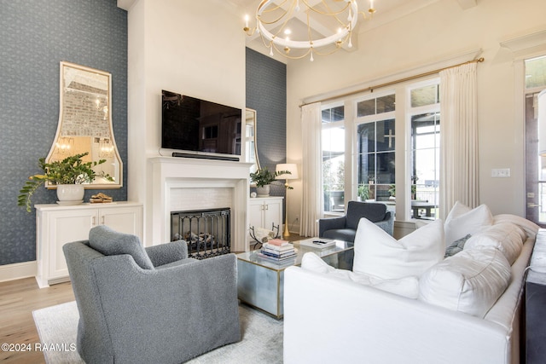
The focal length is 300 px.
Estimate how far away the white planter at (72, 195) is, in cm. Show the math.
Opposite edges: (56, 194), (84, 194)
Real size ≈ 30.3 cm
Size in pixels = 84 − 56 = 28 px
Depth = focal length × real size ÷ size in pixels = 300 × 30.3 ÷ 28 = 324.6 cm
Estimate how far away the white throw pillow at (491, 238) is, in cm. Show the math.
Opposite edges: (471, 235), (521, 252)
Real size ≈ 27.5 cm
Size in pixels = √((521 − 471)² + (252 − 235)²) = 53 px
Depth = focal length × real size ÷ size in pixels = 300 × 27.5 ÷ 53 = 155.7 cm
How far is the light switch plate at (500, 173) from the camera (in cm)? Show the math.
Opposite edges: (491, 173), (510, 172)
Real size ≈ 24.0 cm
Size in pixels = √((510 − 491)² + (173 − 172)²) = 19 px
Depth = focal length × real size ÷ size in pixels = 300 × 24.0 ÷ 19 = 378.9 cm
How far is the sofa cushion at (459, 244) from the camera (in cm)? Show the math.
Opposite edges: (444, 257), (471, 235)
Real size ≈ 23.2 cm
Size in pixels = √((471 − 444)² + (257 − 235)²) = 35 px
Depth = focal length × real size ÷ size in pixels = 300 × 23.2 ÷ 35 = 198.9 cm
